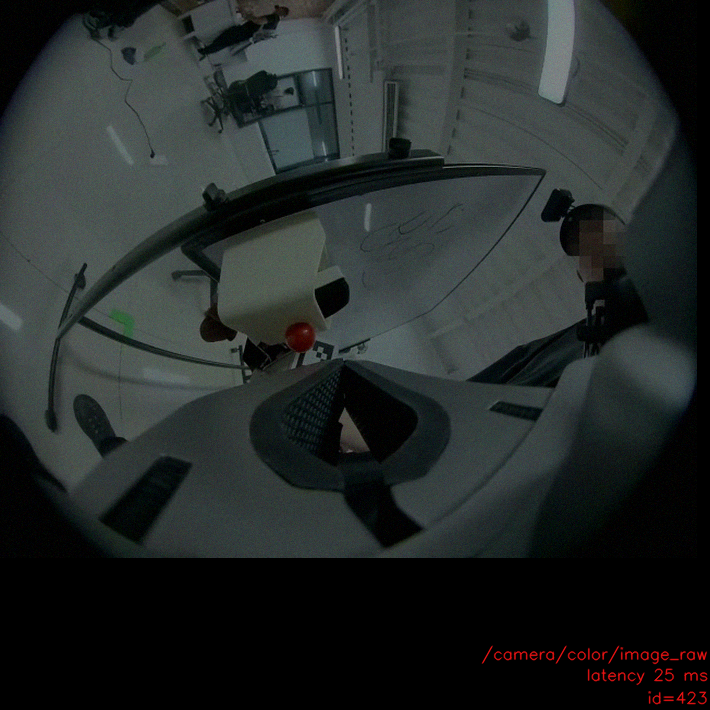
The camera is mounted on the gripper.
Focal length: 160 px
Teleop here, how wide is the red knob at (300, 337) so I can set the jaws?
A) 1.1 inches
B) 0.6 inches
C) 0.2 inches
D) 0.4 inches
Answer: A
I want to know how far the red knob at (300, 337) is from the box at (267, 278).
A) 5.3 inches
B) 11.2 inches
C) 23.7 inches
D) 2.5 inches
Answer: D
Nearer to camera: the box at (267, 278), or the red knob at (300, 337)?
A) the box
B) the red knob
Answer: A
